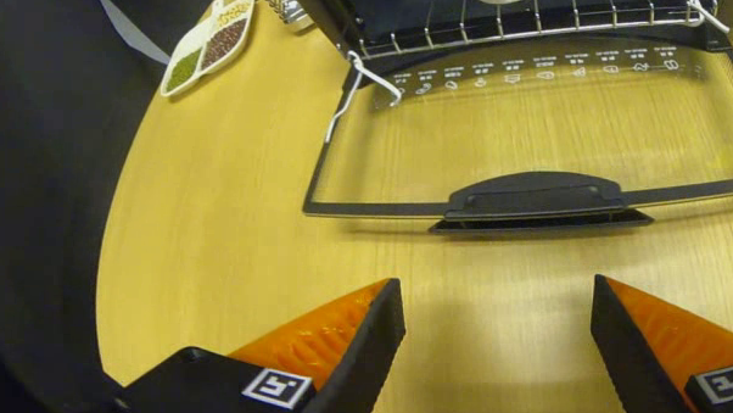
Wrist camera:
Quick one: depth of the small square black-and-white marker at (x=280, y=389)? 8.4 cm.
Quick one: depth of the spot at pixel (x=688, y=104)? 17.9 cm.
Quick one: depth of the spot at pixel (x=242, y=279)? 30.3 cm.
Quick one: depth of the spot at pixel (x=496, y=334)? 19.4 cm.
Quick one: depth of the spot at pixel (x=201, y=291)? 32.5 cm.
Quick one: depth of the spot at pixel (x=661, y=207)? 17.1 cm.
